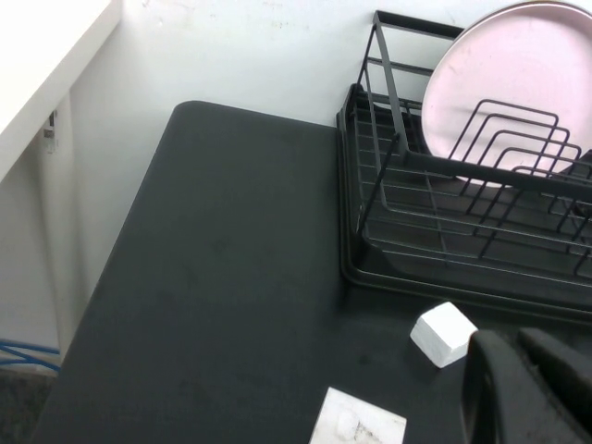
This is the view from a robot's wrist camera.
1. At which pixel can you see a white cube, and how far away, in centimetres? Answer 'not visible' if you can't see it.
(444, 333), 42.1 centimetres
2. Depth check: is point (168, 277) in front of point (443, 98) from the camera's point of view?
yes
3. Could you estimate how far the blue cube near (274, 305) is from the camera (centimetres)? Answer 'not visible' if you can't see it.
not visible
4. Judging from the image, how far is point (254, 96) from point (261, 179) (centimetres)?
18.9
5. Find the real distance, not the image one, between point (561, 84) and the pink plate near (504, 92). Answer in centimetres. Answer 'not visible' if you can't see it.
5.9
